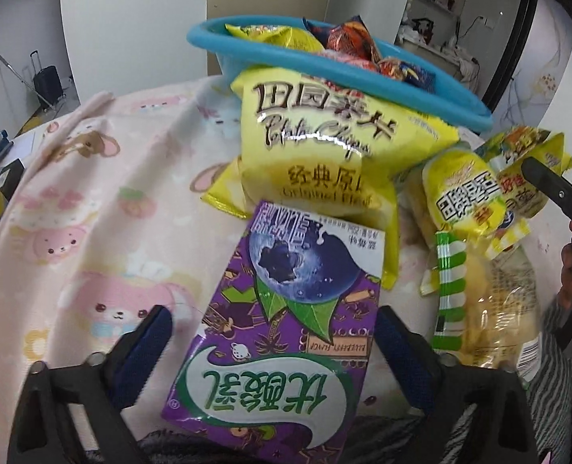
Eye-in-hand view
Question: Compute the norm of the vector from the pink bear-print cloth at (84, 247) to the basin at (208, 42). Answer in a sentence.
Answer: The estimated distance from the basin at (208, 42) to the pink bear-print cloth at (84, 247) is 0.160 metres.

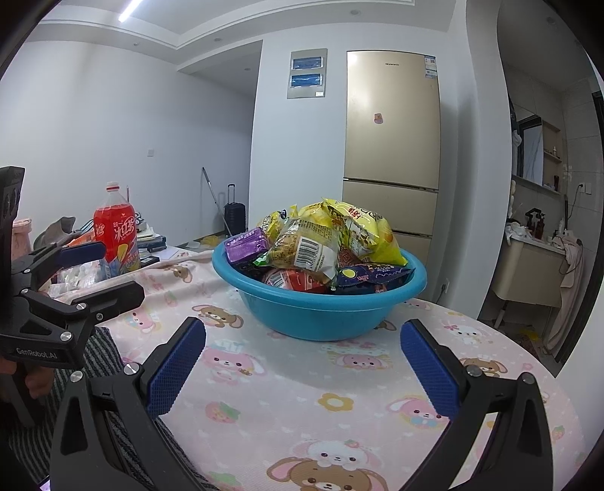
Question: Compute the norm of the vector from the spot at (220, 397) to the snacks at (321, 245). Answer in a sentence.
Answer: The estimated distance from the snacks at (321, 245) to the spot at (220, 397) is 0.228 metres.

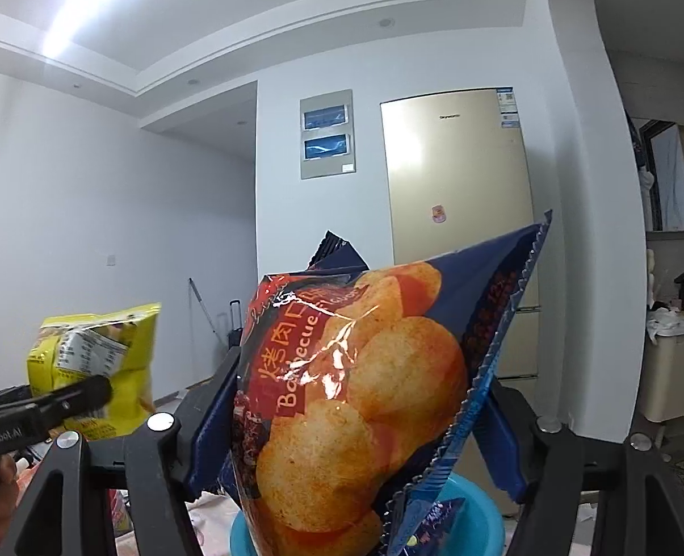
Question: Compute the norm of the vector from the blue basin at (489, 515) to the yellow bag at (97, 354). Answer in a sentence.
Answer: The estimated distance from the yellow bag at (97, 354) to the blue basin at (489, 515) is 0.461 metres.

